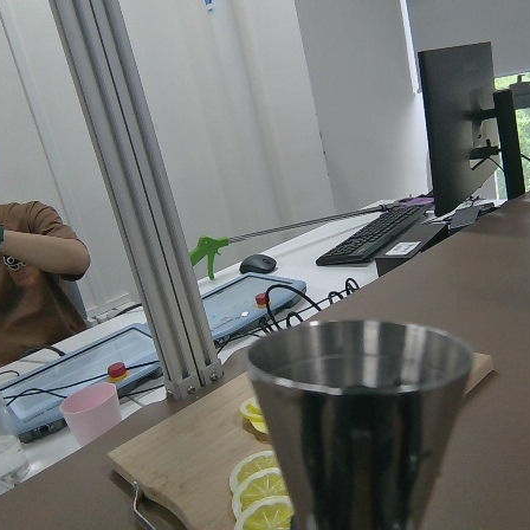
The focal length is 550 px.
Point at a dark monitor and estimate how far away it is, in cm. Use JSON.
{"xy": [460, 104], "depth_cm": 116.0}
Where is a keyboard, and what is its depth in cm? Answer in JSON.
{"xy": [361, 246], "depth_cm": 136.3}
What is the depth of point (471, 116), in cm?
122.2
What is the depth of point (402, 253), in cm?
112.3
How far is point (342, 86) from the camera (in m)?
2.637
